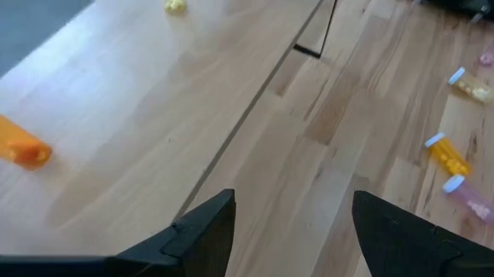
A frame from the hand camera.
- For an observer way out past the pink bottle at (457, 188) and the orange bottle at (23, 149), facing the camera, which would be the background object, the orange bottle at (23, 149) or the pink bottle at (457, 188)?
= the orange bottle
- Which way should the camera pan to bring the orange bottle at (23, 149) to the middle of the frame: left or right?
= left
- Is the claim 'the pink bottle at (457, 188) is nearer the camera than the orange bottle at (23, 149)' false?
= yes
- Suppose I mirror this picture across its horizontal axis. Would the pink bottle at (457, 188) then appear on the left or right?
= right
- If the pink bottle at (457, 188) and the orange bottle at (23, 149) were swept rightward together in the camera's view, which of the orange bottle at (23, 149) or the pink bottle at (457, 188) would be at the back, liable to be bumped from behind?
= the orange bottle
